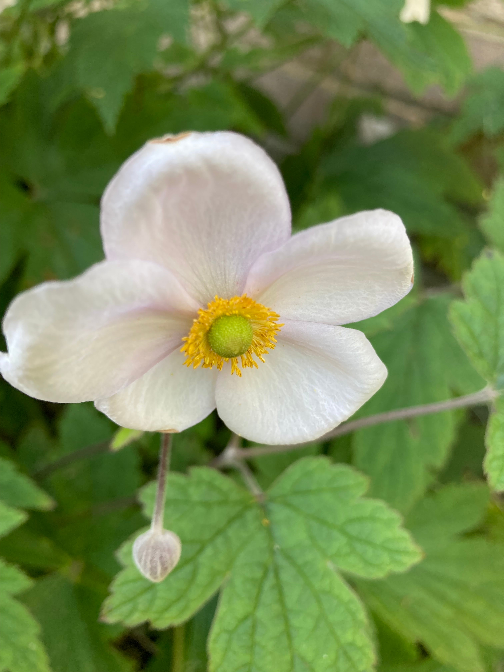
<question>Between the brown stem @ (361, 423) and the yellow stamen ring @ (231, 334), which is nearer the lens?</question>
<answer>yellow stamen ring</answer>
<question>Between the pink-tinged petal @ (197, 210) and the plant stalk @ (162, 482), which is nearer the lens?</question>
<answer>pink-tinged petal</answer>
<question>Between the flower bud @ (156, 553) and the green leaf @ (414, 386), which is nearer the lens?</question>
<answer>flower bud</answer>
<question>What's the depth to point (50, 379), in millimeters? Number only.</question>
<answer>97</answer>
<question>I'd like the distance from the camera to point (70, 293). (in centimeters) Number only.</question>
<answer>9.1</answer>
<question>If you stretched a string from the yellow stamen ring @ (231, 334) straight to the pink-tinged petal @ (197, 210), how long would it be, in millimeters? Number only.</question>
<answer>22</answer>
